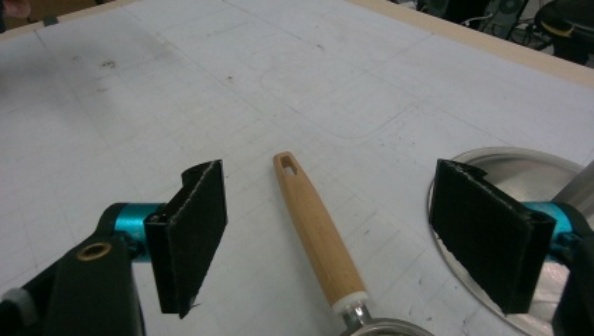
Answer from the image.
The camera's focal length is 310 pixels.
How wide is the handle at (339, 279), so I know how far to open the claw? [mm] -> 21 mm.
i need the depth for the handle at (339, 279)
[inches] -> 6.3 in.
